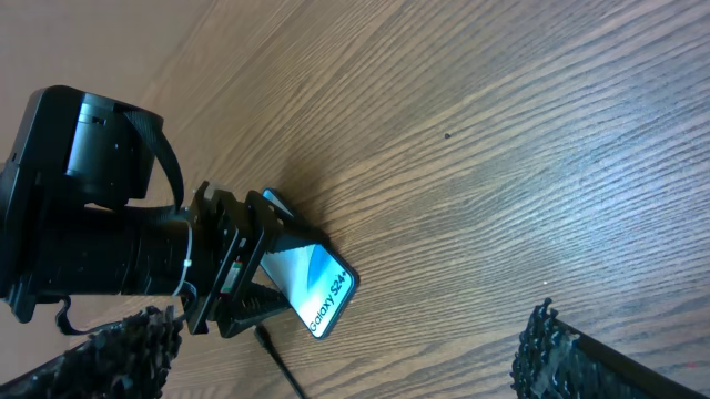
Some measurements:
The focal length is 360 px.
The approach depth from the fingertips to the phone is about 20.5 centimetres.
The phone is positioned to the gripper's left.
